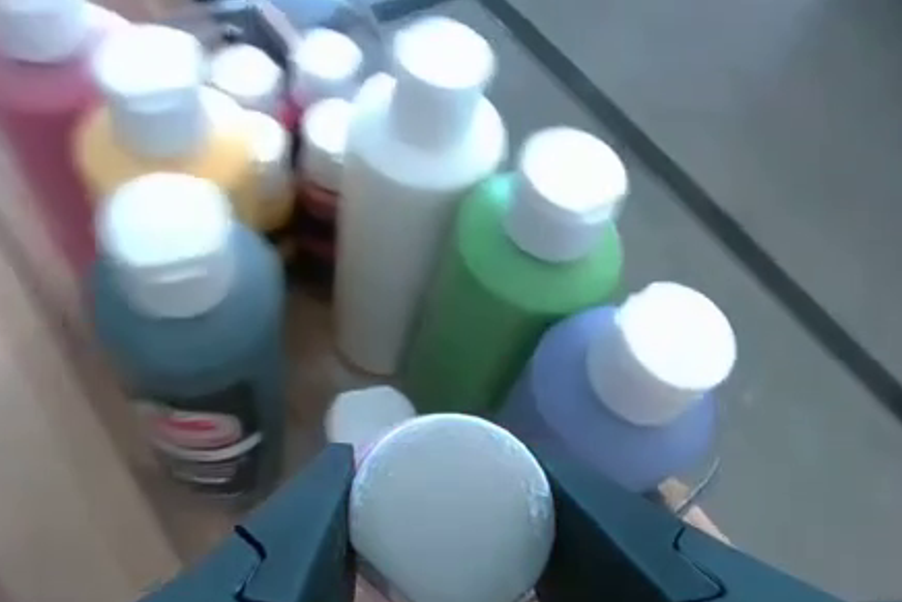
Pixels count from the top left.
- So the gripper opens to 3 inches. Is the white cap at pixel (663, 356) too wide for it? Yes or no?
= no
- In which horizontal direction must the purple small bottle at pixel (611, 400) be translated to be centred in the frame?
= left
